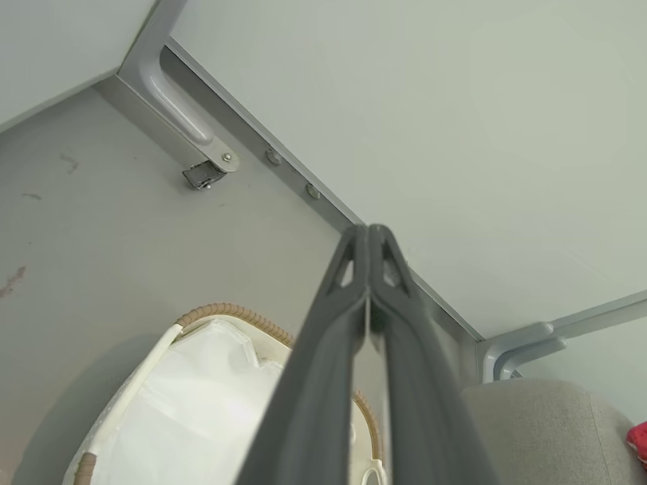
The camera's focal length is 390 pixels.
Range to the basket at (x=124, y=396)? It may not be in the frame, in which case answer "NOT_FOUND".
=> Around 316 mm.
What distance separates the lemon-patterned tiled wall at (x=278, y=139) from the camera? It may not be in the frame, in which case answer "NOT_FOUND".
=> NOT_FOUND
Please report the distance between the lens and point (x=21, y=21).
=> Around 306 mm.
